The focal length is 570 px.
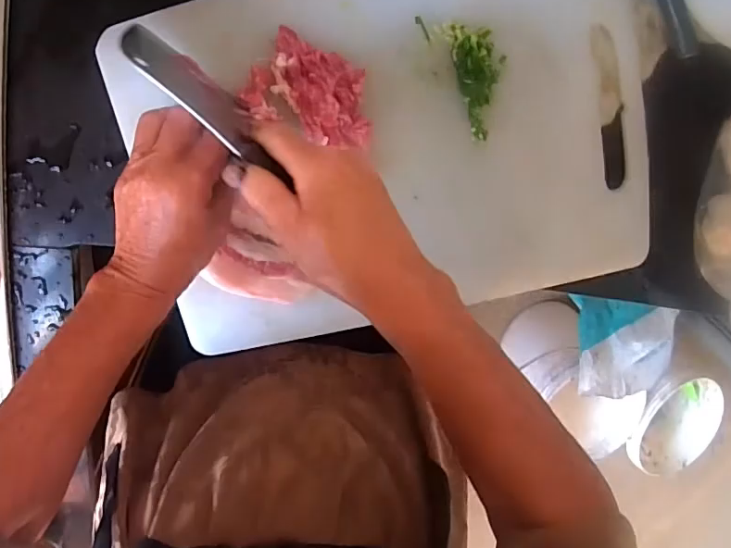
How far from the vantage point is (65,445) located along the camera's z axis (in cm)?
30.5

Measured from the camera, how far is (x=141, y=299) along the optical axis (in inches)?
13.97

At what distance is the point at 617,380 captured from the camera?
0.94 meters

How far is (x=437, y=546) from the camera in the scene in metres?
0.40

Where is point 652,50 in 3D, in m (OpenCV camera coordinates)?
(0.272, -0.196, 0.439)

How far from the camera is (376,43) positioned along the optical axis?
0.41 meters

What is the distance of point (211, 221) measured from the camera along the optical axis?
0.37 m

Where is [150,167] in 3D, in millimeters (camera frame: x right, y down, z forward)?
(-137, -71, 346)

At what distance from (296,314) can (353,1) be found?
0.860 feet

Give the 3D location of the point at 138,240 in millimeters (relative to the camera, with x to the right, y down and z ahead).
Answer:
(-149, -24, 354)

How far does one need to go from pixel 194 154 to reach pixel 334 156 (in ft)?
0.31

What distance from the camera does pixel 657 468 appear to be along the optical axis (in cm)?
130.4

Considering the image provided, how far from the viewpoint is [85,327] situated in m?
0.34

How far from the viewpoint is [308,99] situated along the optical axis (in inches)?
15.87

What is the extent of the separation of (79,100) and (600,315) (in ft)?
2.80

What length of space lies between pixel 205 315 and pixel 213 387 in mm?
75

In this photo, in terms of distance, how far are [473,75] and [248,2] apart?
0.574ft
